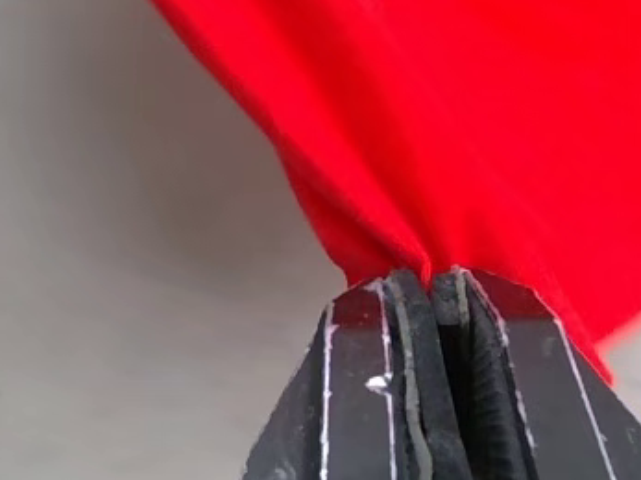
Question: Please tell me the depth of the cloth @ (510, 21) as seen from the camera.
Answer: Approximately 15.0 cm.

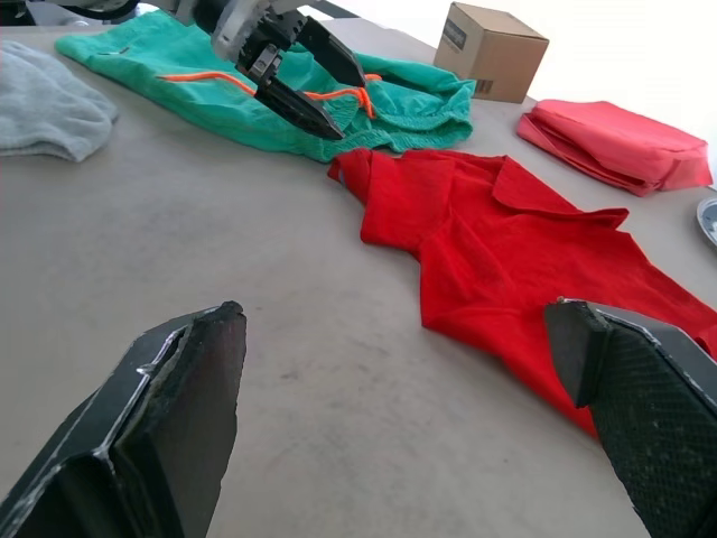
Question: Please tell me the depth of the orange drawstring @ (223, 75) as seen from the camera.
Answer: Approximately 43.4 cm.

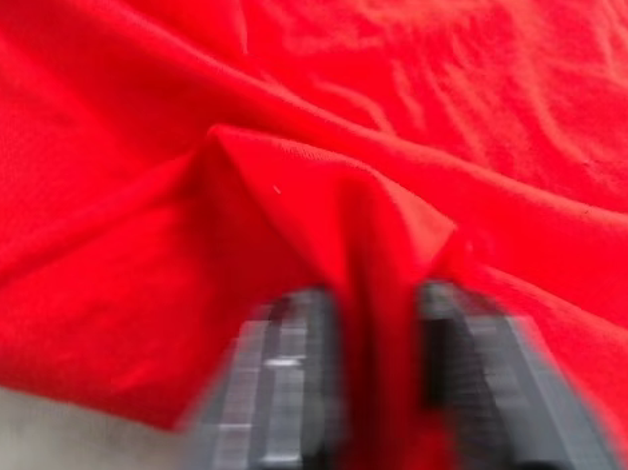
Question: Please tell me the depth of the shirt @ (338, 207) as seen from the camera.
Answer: Approximately 9.4 cm.

